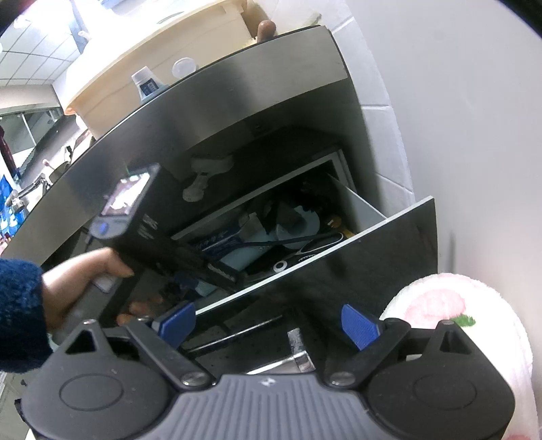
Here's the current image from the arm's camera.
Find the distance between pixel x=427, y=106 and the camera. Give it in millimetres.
I'd say 154 mm.
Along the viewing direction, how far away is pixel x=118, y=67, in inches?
I'd estimate 10.4 in.
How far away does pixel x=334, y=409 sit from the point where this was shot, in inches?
Pixel x=334, y=409 sits about 1.8 in away.
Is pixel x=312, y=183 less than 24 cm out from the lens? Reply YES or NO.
NO
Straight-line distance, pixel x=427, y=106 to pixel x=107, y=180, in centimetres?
Around 31.6 cm.
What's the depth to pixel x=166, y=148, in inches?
Roughly 8.8 in from the viewpoint.
